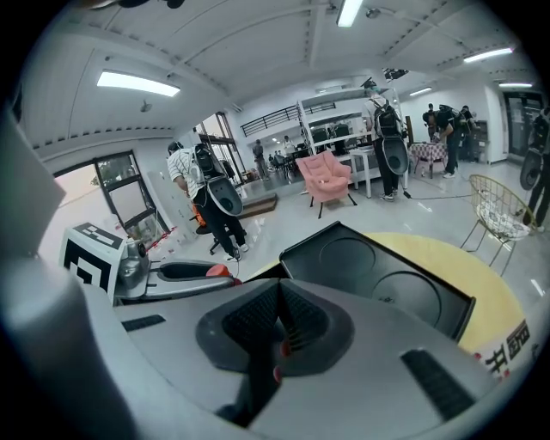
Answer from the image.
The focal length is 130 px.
farthest of point (x=238, y=242) and point (x=191, y=171) = point (x=238, y=242)
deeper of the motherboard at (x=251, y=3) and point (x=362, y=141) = Not in frame
distance to point (x=184, y=119) minus distance to the box at (x=370, y=267) (metres) = 2.37
camera depth of point (x=306, y=168) (metres) = 2.01
